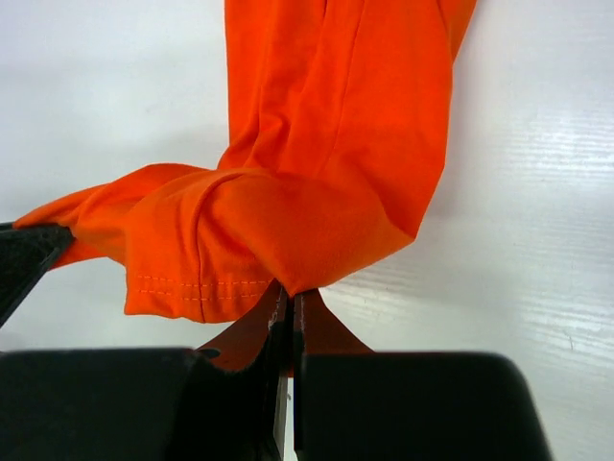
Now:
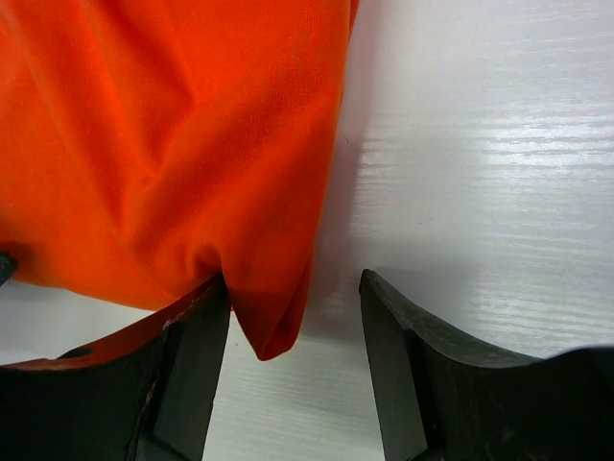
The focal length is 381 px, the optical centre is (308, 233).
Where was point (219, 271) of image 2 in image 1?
on the gripper
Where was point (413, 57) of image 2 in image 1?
out of view
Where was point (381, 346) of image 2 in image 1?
on the gripper
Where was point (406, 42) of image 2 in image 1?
out of view
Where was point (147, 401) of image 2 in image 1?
on the gripper
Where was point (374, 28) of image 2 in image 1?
out of view
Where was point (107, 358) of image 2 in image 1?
on the gripper
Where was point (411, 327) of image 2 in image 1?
on the gripper
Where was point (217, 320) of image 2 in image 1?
on the gripper
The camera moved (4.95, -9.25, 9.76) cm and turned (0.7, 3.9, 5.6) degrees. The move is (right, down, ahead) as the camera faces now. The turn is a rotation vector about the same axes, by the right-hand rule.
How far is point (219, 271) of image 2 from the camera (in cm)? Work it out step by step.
In image 1: it moves with the camera, so can't triangulate
Depth: about 13.5 cm
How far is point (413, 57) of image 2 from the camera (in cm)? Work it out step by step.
In image 1: out of view, so can't triangulate
Depth: about 13.3 cm
